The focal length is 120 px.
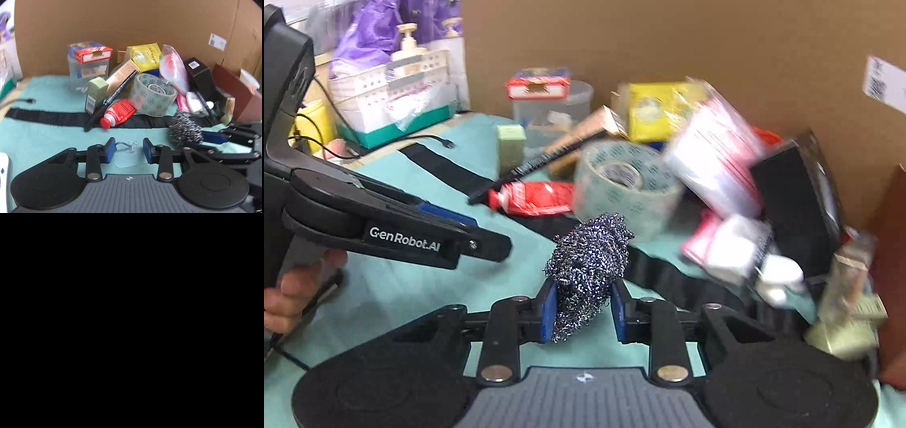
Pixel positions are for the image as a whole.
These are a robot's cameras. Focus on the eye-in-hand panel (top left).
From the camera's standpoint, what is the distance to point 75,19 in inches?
8.07

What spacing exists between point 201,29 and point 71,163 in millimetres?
401

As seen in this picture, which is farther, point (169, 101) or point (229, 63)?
point (229, 63)

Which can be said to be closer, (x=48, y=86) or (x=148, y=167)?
(x=148, y=167)

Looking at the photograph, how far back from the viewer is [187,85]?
0.268 meters

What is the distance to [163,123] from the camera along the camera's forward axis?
21.7cm

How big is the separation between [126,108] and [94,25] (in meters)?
0.212

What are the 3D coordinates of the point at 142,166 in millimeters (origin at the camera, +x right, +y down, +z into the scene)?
(17, 74, 150)

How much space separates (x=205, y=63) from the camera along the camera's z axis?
0.322 metres

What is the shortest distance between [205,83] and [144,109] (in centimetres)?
16.2

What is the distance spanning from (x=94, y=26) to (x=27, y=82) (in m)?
0.246

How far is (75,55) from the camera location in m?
0.188

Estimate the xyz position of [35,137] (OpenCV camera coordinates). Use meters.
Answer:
(-0.149, 0.042, 0.147)

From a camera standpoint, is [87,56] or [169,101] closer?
[87,56]

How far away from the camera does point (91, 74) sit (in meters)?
0.233

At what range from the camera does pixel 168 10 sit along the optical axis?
21.1cm

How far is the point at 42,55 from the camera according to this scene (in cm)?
24.5

